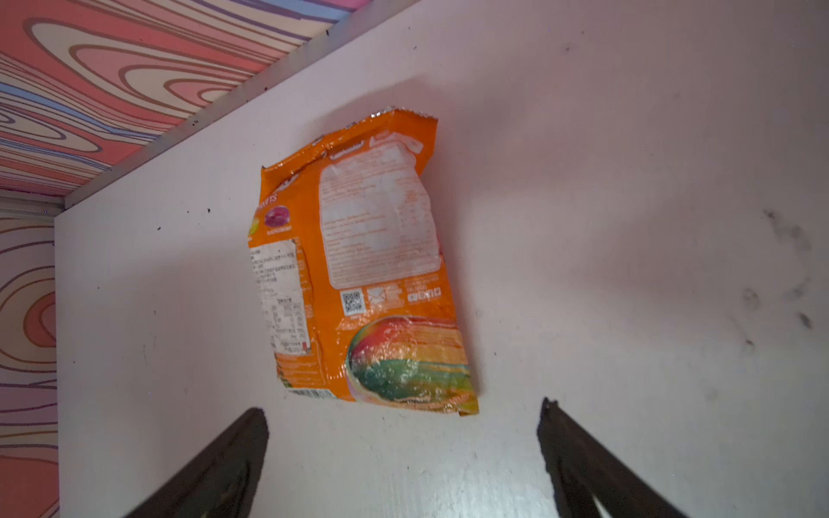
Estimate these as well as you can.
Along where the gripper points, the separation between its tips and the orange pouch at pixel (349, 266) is 65 millimetres.
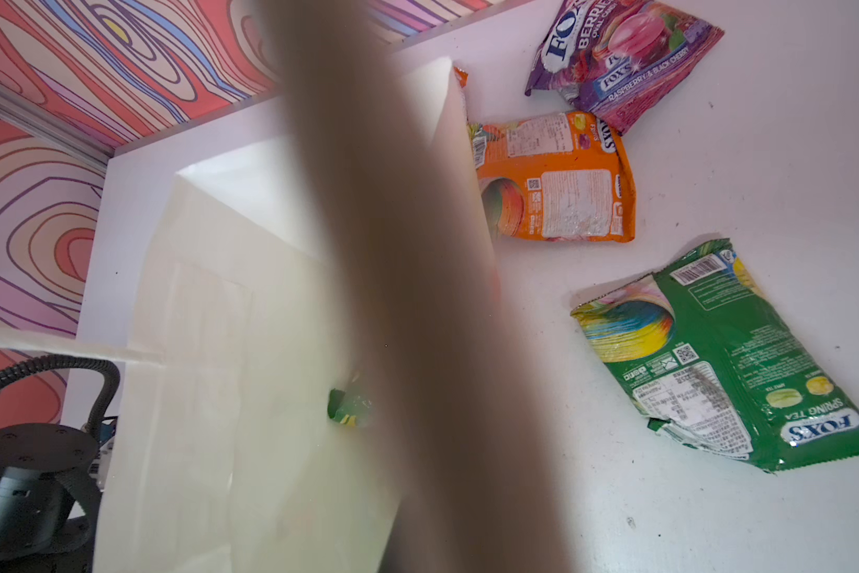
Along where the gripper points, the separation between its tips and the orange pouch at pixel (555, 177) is 279 millimetres.
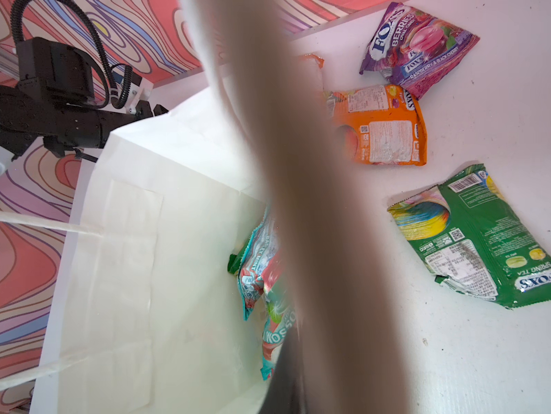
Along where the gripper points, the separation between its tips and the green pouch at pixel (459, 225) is 177 millimetres.
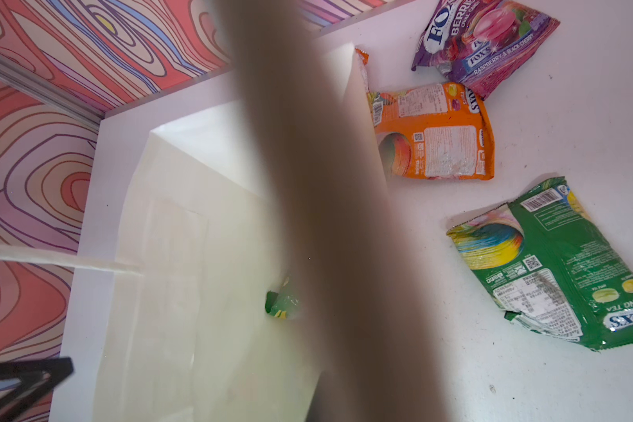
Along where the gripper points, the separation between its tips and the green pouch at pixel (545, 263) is 156 millimetres.
